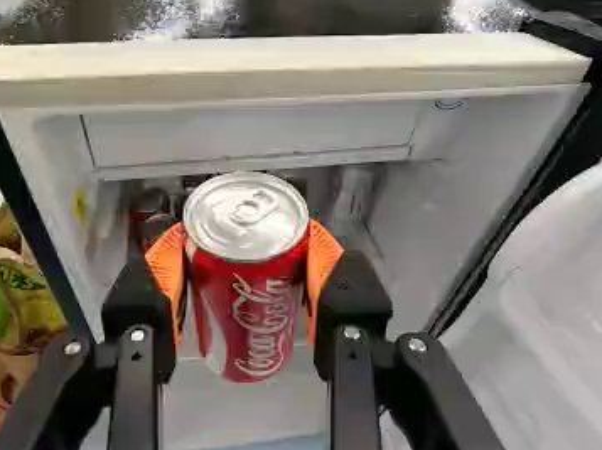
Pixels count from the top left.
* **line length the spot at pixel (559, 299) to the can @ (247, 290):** 27 centimetres.
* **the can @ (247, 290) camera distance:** 18 centimetres.
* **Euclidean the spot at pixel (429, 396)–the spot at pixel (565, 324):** 28 centimetres.
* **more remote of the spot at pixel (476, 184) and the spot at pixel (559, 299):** The spot at pixel (476, 184).
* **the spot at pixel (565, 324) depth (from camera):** 34 centimetres.
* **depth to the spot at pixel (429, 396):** 12 centimetres.
